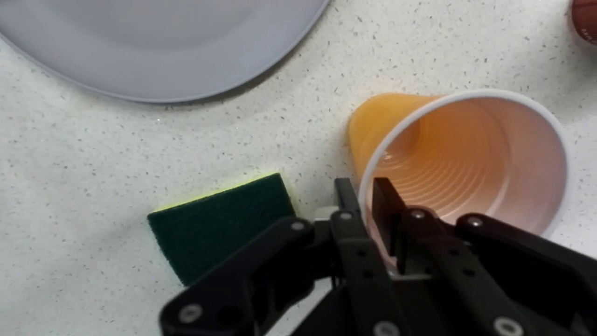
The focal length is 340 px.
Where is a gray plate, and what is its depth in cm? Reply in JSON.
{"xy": [154, 56], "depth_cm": 23.3}
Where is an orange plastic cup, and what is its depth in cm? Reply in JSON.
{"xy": [462, 154], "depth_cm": 20.8}
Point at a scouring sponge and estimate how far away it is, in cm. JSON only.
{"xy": [219, 233], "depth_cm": 26.6}
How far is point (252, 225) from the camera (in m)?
0.264
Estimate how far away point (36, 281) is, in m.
0.294
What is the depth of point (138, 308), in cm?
30.2
